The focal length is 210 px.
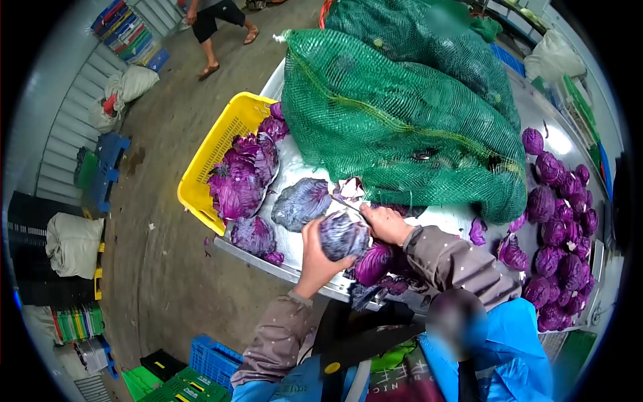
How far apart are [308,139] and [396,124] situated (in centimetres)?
18.3

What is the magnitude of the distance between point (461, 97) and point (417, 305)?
522 mm

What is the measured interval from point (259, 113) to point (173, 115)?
1381 millimetres

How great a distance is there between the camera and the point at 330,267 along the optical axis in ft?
1.160

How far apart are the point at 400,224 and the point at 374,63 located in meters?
0.298

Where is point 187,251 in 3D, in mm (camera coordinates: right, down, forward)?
(-992, 355, 1350)

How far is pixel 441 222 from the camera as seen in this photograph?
44.1 cm

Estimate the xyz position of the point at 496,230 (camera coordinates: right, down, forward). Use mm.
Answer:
(527, 71, 419)

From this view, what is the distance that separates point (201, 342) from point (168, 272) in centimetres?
64.4

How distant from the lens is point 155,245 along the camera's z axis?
1391mm

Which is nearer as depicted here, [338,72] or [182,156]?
[338,72]

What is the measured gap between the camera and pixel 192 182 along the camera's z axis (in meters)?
0.859

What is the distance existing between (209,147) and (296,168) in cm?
59.0

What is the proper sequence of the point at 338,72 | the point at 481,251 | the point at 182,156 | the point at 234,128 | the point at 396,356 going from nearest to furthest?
the point at 396,356, the point at 481,251, the point at 338,72, the point at 234,128, the point at 182,156

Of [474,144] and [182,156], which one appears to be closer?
[474,144]

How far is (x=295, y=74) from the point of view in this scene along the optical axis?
31.0cm

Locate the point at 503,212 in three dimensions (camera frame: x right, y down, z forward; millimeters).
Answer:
(444, 15, 332)

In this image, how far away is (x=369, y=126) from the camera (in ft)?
1.218

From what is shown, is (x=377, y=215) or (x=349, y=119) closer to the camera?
(x=349, y=119)

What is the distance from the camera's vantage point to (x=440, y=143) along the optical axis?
0.404 metres

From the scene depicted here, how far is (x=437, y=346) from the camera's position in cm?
18.7

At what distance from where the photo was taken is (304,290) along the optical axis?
34.6 centimetres

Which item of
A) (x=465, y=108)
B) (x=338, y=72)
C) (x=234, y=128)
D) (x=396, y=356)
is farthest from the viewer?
(x=234, y=128)
